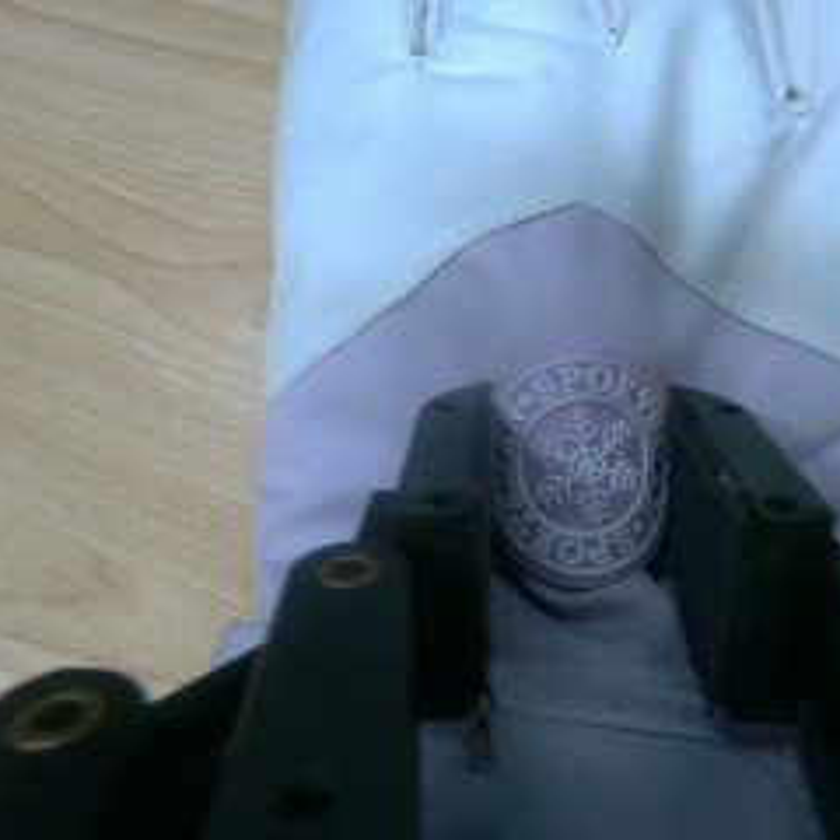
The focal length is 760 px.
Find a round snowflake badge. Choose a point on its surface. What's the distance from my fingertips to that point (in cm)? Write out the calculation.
Where the fingertips would meet: pixel (563, 463), depth ≈ 11.2 cm
Round snowflake badge: pixel (579, 481), depth ≈ 9.4 cm
Forward = object depth - fingertip depth = 9.4 - 11.2 = -1.8 cm
Right of the fingertips ≈ 0.1 cm
Down from the fingertips ≈ 0.1 cm
Distance = sqrt(forward^2 + right^2 + down^2) = sqrt((-1.8)^2 + 0.1^2 + 0.1^2) = 1.8 cm
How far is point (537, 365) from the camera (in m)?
0.094
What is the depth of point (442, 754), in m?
0.081
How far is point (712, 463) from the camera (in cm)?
8.3
